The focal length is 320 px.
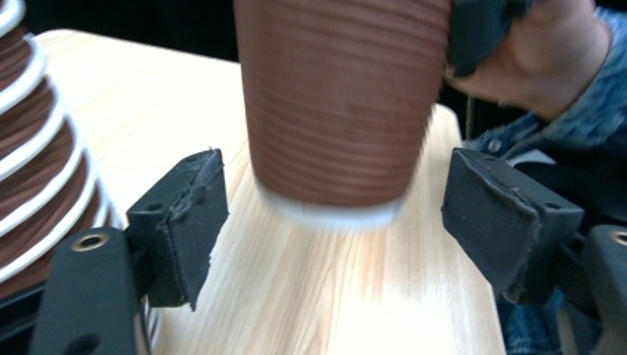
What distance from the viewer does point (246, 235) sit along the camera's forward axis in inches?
9.87

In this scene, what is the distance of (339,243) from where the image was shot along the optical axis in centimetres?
25.5

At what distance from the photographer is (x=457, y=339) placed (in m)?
0.209

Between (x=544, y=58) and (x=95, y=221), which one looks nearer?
(x=95, y=221)

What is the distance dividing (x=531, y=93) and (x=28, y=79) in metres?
0.261

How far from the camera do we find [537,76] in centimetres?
20.4

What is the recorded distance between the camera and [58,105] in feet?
0.323

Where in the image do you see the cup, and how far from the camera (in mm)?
(340, 104), 100 mm

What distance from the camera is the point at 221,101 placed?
1.272ft

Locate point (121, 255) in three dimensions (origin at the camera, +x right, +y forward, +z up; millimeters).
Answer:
(-40, 66, -16)

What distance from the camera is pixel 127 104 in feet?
1.188

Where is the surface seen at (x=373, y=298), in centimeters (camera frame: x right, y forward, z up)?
(4.2, 22.4, -8.4)

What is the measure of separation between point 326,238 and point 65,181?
7.27 inches

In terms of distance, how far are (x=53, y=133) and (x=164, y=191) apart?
44 mm

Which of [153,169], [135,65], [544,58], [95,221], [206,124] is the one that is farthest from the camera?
[135,65]

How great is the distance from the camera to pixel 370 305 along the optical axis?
0.220 m

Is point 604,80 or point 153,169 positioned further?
point 153,169

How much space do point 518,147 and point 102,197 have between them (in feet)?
1.074
